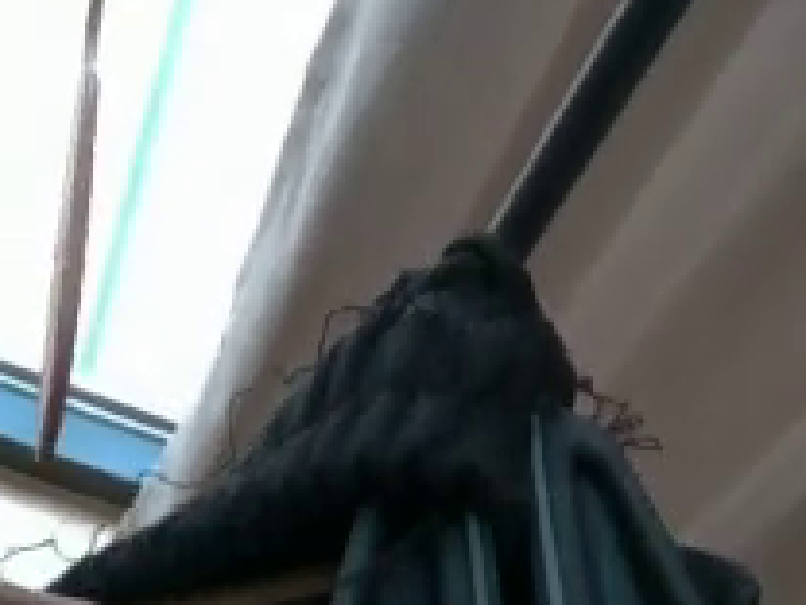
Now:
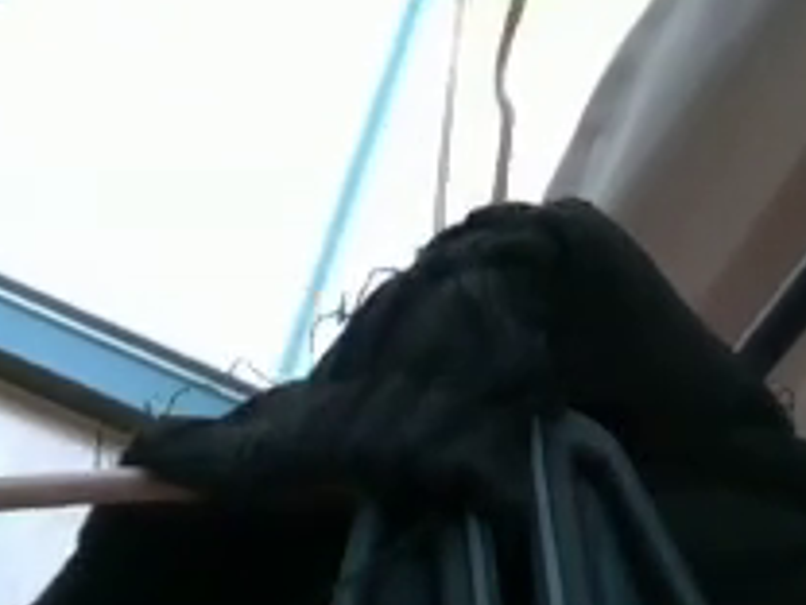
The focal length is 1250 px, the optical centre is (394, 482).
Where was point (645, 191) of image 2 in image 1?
[367, 145]
